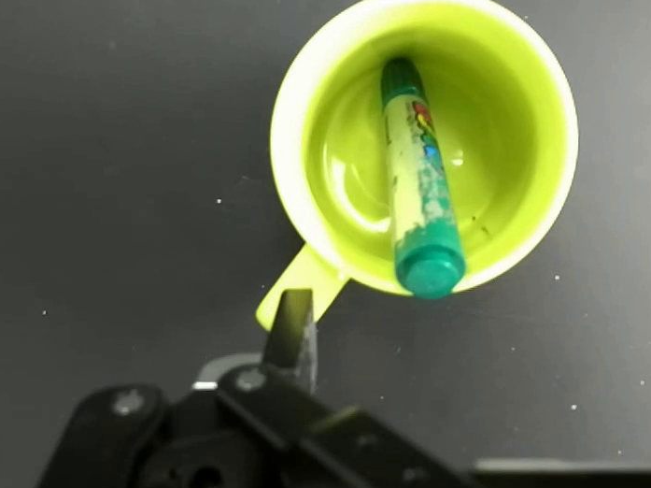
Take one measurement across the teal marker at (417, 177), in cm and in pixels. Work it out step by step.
Actual size ≈ 1.8 cm
Edge pixels: (387, 181), (445, 175)
Size in the image = √((445 − 387)² + (181 − 175)²) = 58 px
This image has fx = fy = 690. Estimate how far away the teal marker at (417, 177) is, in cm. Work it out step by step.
Distance = focal length × actual size ÷ size in the image = 690 × 1.8 ÷ 58 = 21.4 cm
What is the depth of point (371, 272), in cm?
19.4
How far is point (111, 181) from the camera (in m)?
0.289
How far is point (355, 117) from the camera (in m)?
0.279
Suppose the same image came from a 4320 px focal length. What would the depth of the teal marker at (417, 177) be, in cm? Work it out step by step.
Distance = focal length × actual size ÷ size in the image = 4320 × 1.8 ÷ 58 = 134.1 cm
